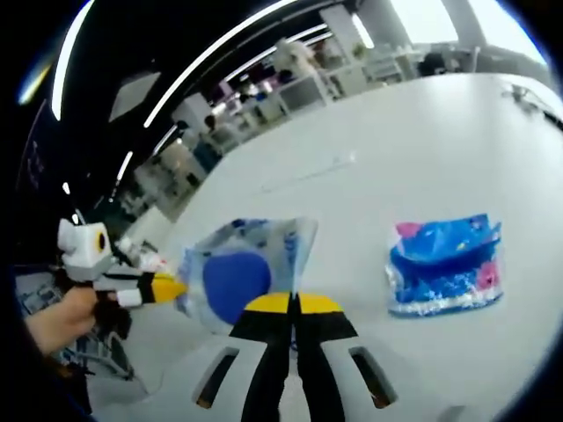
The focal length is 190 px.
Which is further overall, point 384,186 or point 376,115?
point 376,115

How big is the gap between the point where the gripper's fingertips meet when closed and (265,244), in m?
0.05

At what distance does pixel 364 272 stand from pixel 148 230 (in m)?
2.18

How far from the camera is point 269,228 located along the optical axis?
0.15m

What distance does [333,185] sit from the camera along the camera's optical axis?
338 mm

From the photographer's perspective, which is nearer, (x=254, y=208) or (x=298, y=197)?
(x=298, y=197)

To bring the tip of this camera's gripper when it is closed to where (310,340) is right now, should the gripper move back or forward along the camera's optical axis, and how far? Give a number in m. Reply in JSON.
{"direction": "back", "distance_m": 0.065}

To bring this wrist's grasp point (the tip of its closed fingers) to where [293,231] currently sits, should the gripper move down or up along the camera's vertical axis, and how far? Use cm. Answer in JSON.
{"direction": "up", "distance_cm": 4.1}

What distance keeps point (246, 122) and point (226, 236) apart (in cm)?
364.4

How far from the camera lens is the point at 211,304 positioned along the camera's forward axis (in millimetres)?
177

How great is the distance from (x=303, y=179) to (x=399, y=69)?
9.882ft

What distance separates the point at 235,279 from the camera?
0.16m

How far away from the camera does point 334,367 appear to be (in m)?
0.05

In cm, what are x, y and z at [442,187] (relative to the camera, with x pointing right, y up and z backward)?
(21.8, 3.3, -20.4)

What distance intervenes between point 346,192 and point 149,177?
17.517 ft

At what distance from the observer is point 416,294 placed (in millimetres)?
139

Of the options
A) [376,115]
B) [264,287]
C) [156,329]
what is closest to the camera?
[264,287]

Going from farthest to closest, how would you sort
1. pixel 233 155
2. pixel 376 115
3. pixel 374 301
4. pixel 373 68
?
pixel 373 68 > pixel 233 155 > pixel 376 115 > pixel 374 301

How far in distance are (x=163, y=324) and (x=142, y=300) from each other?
23.3 cm

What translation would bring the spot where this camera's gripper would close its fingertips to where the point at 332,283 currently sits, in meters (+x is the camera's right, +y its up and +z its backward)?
(0.038, -0.032, -0.079)

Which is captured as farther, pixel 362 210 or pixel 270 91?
pixel 270 91

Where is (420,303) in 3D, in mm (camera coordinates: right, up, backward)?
(125, -91, -133)

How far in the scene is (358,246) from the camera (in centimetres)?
22.4

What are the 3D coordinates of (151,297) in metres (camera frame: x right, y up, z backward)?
(-0.170, -0.106, -0.161)

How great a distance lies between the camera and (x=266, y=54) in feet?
11.00

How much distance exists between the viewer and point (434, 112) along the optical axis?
0.33 meters

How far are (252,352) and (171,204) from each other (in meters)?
5.23
